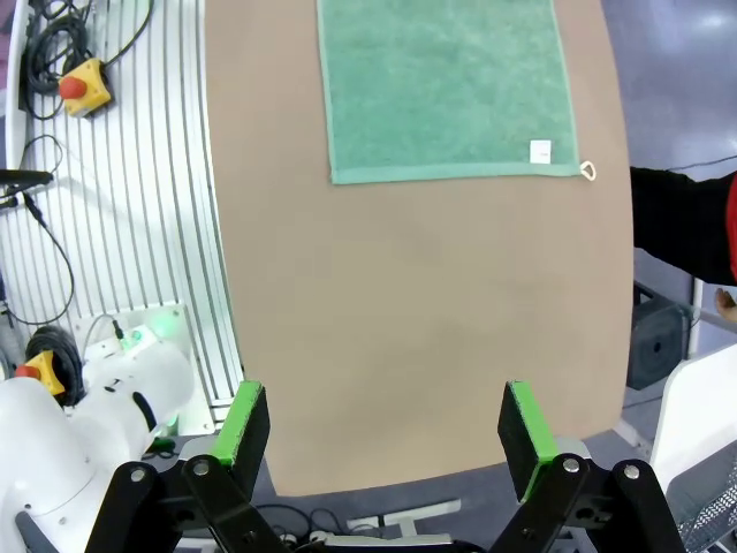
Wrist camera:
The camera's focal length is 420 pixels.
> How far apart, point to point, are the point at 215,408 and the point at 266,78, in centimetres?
roughly 54.5cm
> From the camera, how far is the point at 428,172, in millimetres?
It's about 511mm away.
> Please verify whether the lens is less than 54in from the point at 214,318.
yes
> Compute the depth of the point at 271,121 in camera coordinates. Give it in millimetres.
The camera is 480mm from the point at 271,121.
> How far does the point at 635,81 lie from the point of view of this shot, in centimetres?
Roughly 138.9cm.
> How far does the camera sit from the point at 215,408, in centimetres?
About 68.6cm from the camera.
